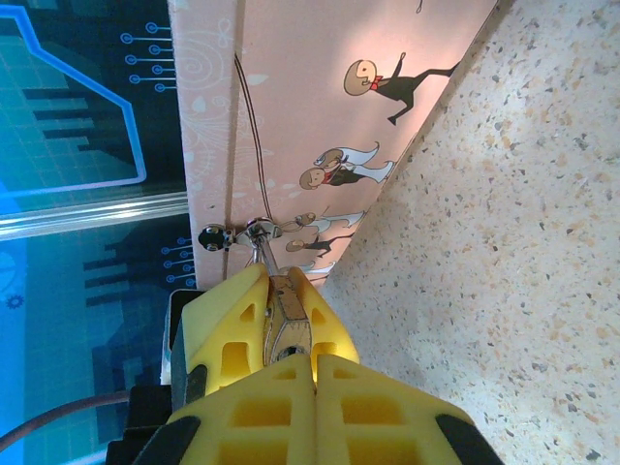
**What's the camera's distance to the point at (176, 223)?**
92.1 cm

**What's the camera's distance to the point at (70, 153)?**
73.3 cm

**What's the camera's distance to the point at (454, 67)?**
14.0 cm

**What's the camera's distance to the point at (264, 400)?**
7.3 cm

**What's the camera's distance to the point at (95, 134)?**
71.5 cm

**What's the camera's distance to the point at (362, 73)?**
12.3 cm

